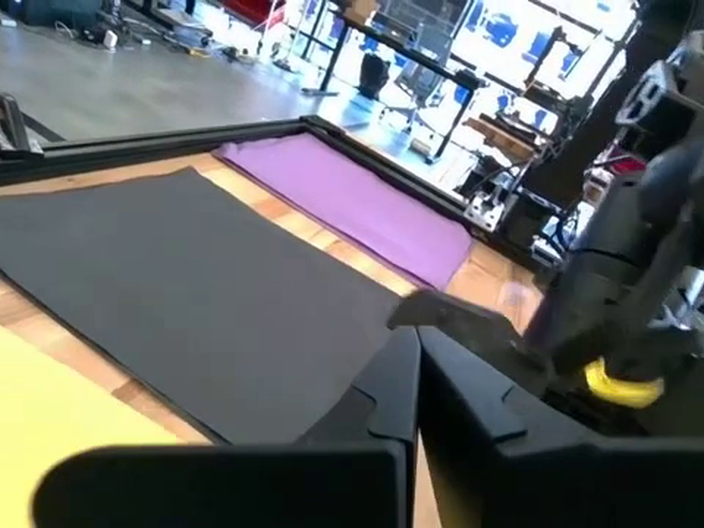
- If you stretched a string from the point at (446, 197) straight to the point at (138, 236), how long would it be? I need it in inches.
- Measured point to point, the point at (446, 197) and the point at (138, 236) are 19.4 inches apart.
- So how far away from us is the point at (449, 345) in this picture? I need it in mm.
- The z-distance from the camera to the point at (449, 345) is 93 millimeters.
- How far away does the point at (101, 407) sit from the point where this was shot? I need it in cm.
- Relative to the camera, the point at (101, 407) sits at a depth of 23.8 centimeters.
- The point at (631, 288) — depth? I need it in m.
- The point at (631, 288) has a depth from the camera of 0.186 meters.
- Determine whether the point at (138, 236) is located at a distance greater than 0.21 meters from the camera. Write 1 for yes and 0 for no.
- 1
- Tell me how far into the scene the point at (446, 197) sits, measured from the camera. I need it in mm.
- The point at (446, 197) lies at roughly 736 millimeters from the camera.
